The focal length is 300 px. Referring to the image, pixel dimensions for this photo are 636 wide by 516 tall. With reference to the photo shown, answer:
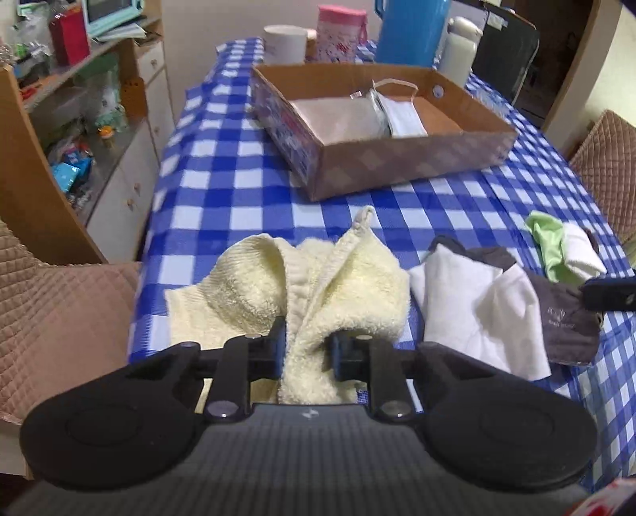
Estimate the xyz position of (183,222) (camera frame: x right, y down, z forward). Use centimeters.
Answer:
(-11.4, -2.7, 25.1)

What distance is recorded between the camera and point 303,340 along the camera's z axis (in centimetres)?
12.5

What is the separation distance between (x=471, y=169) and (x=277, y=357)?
0.38 meters

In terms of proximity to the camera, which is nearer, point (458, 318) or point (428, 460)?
point (428, 460)

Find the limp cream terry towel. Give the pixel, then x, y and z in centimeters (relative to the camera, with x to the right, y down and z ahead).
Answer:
(318, 286), at (0.4, 1.7, 14.6)

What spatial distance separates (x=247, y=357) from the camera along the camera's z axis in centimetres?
8.6

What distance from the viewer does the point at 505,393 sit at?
5.6 centimetres

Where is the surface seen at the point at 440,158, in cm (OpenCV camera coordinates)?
(14.9, -10.6, 30.4)

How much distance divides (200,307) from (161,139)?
4.029ft

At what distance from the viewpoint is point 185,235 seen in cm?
24.2

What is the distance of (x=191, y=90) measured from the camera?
1.391 feet

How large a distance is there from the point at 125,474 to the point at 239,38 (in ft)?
4.49

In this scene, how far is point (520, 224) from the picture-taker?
30.5 cm

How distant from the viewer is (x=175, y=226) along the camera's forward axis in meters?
0.25

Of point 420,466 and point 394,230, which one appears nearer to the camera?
point 420,466

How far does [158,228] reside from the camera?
0.811ft

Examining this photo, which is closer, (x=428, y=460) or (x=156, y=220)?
(x=428, y=460)

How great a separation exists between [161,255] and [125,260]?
0.79 m
